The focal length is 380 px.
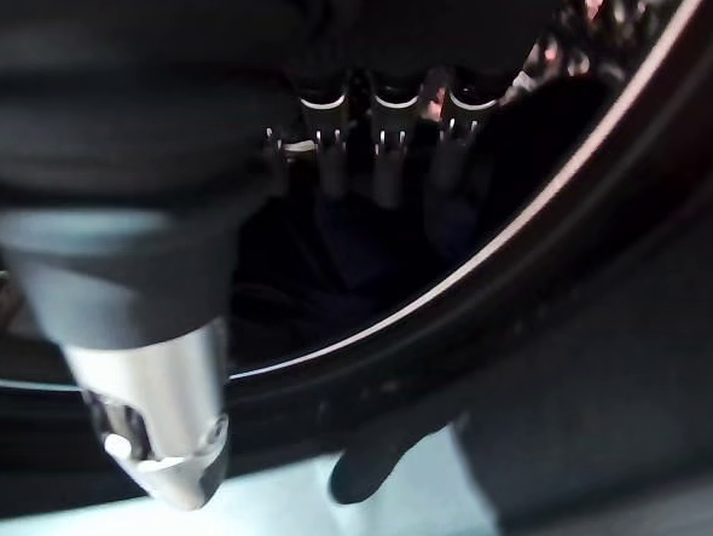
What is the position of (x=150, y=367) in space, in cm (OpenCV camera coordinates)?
(-3.7, 1.8, 6.7)

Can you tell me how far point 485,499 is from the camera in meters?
0.179

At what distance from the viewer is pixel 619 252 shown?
151 millimetres

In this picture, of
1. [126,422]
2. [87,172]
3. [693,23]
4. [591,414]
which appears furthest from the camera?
[591,414]

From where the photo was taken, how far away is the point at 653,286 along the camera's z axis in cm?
14.6

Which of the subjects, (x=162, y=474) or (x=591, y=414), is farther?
(x=591, y=414)

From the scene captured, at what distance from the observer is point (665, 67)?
0.123 m

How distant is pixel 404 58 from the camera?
7.2 cm

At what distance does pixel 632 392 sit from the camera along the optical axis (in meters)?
0.153

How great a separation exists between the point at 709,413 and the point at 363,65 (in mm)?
168

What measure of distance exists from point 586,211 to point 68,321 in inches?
6.25

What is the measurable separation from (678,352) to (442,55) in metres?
0.141

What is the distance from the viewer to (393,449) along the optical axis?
0.176 meters

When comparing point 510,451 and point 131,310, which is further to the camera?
point 510,451

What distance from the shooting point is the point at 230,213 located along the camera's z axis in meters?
0.058

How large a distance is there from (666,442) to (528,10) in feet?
0.542

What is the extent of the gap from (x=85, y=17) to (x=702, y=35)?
0.518 ft

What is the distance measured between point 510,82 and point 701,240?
92 millimetres

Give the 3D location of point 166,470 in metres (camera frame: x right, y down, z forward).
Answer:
(-0.041, 0.044, 0.079)

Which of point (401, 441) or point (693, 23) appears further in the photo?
point (401, 441)

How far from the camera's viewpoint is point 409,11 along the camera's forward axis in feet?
0.209

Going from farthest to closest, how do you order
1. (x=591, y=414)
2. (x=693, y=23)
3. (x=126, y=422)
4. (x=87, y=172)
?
1. (x=591, y=414)
2. (x=693, y=23)
3. (x=126, y=422)
4. (x=87, y=172)

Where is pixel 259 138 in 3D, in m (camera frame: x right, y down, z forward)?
(-0.014, -0.019, 0.056)
